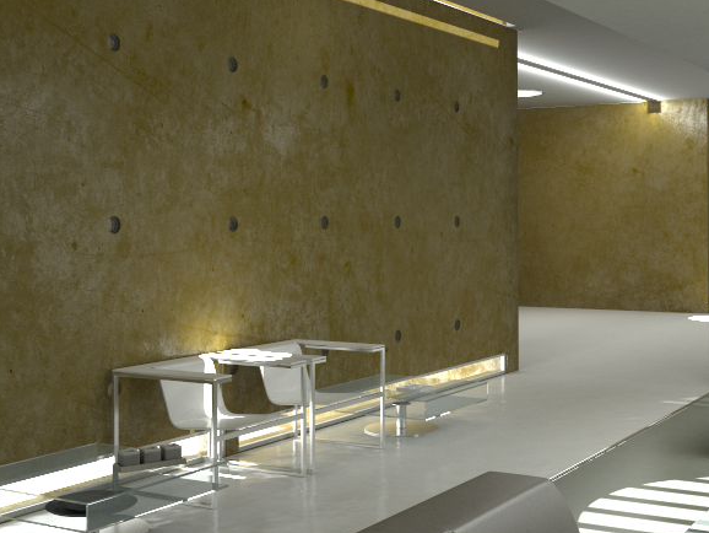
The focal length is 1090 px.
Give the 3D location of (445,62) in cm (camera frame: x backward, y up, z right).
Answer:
(-920, 175, 78)

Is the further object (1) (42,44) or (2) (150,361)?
(2) (150,361)

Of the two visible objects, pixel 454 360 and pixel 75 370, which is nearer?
pixel 75 370

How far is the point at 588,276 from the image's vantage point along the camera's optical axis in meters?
17.3

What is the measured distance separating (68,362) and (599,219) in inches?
497

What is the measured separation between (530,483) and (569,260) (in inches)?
555

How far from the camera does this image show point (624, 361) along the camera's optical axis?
11037mm

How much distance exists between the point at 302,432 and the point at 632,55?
24.1ft

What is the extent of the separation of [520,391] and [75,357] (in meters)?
4.48

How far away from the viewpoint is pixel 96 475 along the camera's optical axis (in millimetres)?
5191

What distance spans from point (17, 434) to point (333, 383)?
9.00ft

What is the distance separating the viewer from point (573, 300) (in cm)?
1751

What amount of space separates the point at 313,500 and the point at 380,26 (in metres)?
3.98

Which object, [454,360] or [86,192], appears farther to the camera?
[454,360]

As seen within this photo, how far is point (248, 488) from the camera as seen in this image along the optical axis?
6.13 metres

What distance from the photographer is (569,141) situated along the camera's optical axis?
17412 mm

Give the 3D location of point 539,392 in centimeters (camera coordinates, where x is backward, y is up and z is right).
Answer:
(-920, -107, 157)

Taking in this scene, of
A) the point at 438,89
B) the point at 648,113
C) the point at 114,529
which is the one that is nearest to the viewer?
the point at 114,529

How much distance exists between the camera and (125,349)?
619cm

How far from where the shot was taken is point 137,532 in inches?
208

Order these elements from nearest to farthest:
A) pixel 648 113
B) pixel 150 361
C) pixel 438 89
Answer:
pixel 150 361 → pixel 438 89 → pixel 648 113

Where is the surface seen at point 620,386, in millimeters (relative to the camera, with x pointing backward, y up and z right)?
(-9450, -1052, 2329)

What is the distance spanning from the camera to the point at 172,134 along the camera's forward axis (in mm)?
6446
